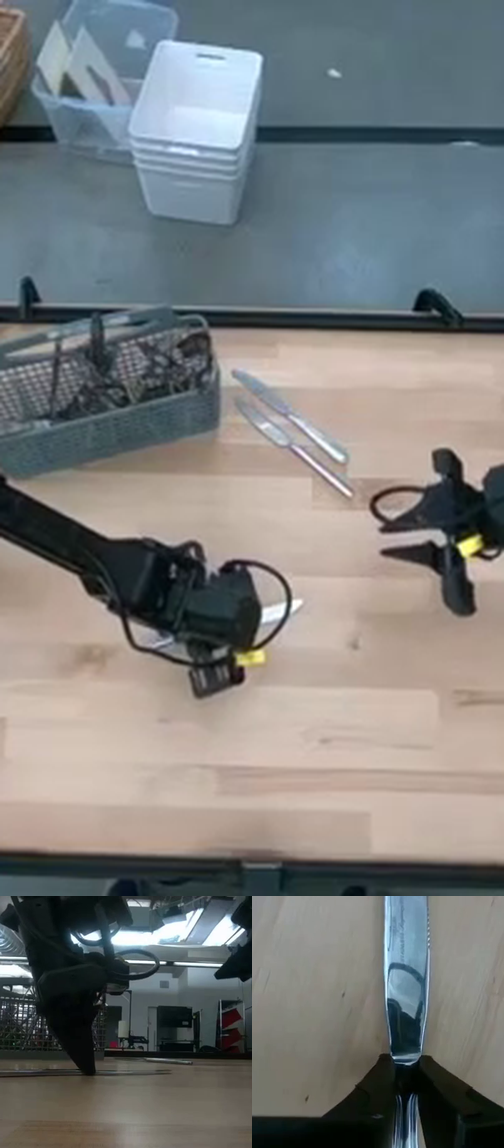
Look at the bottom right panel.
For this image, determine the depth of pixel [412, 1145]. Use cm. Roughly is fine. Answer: 9 cm
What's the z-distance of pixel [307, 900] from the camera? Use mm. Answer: 82 mm
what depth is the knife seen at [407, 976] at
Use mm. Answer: 91 mm
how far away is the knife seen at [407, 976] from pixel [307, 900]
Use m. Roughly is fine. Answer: 0.04 m
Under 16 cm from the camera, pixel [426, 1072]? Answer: Yes
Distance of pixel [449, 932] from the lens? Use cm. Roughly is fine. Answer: 8 cm
